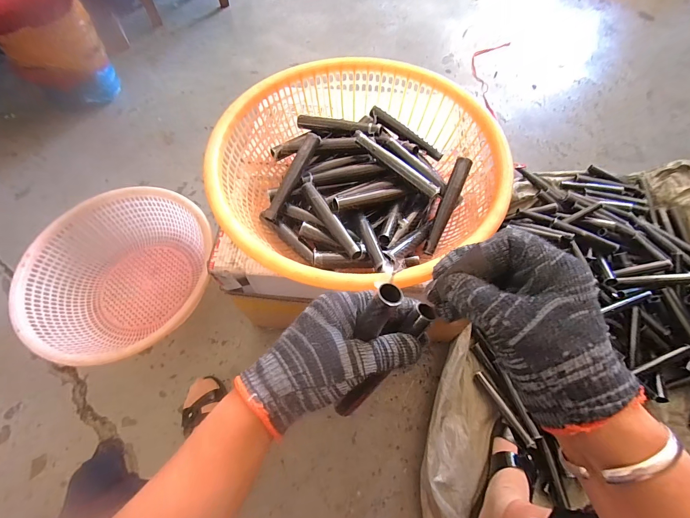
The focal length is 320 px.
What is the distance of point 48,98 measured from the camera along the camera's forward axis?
1029 mm

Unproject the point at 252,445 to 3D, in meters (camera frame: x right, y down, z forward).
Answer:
(-0.059, 0.119, 0.204)

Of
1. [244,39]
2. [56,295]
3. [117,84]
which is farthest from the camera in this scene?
[244,39]

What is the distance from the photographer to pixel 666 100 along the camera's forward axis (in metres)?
1.079

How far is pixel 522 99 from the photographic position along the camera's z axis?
1083 mm

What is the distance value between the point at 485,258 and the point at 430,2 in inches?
63.40

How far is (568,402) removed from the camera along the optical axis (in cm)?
17.6

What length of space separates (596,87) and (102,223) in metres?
1.597

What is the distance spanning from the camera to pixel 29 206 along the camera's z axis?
91.2 centimetres

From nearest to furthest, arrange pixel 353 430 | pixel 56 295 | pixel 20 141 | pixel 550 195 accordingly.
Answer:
1. pixel 353 430
2. pixel 56 295
3. pixel 550 195
4. pixel 20 141

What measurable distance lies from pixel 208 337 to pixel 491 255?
0.690m

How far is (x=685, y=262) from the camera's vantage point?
72.2cm

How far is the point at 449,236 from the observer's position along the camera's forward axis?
0.482m

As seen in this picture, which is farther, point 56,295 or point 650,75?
point 650,75

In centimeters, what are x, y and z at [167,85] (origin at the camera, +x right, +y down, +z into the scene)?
(-61.9, -60.4, 111.2)

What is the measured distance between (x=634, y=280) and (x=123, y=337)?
116.1cm

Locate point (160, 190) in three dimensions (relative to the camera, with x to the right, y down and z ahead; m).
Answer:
(-0.437, -0.163, 0.756)

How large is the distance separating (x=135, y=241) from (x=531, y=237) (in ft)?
3.011

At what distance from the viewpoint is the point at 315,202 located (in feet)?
1.544

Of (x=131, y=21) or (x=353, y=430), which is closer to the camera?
(x=353, y=430)

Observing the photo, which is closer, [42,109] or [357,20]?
[42,109]

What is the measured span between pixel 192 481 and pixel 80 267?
813 mm

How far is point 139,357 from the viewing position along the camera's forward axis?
71.2 centimetres
